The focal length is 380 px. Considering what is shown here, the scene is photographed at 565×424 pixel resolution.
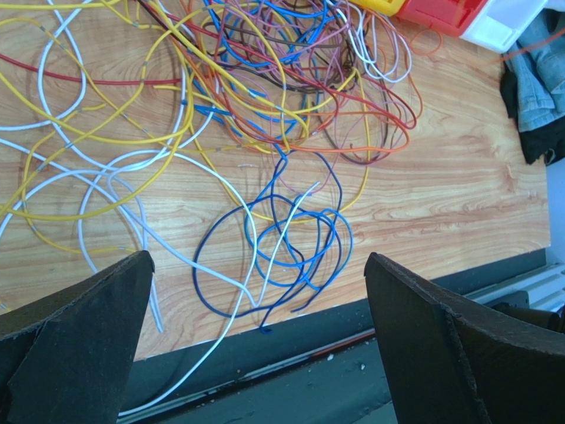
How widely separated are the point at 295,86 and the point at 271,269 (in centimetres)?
14.2

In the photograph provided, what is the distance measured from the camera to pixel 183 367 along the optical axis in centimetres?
24.7

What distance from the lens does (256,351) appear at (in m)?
0.287

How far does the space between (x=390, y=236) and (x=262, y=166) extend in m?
0.166

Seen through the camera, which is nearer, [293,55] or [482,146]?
[293,55]

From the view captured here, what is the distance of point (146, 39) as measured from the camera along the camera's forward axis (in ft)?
0.761

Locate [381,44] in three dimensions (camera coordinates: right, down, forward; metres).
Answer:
(0.098, -0.168, 0.388)

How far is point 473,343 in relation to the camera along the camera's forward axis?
0.252 ft

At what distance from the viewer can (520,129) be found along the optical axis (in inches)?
23.36

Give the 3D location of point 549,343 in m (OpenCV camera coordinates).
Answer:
(0.046, 0.023, 0.069)

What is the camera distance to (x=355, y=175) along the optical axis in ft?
1.161

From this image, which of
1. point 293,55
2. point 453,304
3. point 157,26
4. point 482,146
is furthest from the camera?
point 482,146

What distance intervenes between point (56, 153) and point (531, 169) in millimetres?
681

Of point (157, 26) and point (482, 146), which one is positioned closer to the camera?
point (157, 26)

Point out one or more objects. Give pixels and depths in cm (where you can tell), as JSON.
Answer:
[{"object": "wooden table", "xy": [452, 194], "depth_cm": 46.6}, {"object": "cables", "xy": [268, 247]}]

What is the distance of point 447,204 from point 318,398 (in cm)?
27.2

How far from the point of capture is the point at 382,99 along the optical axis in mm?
384

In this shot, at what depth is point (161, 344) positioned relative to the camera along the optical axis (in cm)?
23.0
